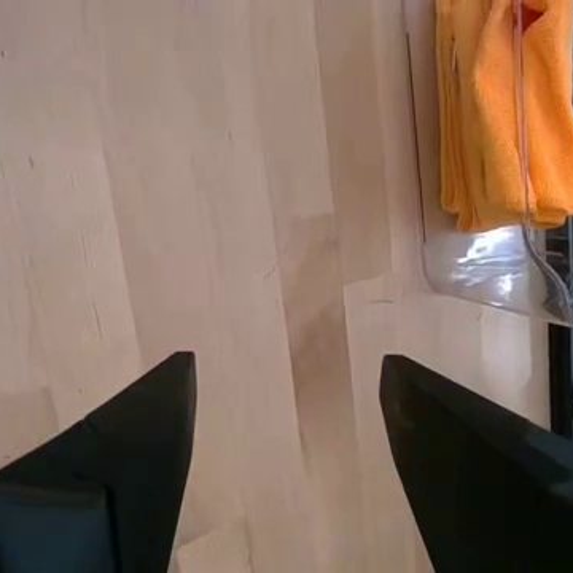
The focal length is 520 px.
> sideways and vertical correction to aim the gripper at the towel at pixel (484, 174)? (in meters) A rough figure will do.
0.14 right, 0.01 up
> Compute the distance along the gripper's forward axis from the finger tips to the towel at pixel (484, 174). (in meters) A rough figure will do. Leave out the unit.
0.24
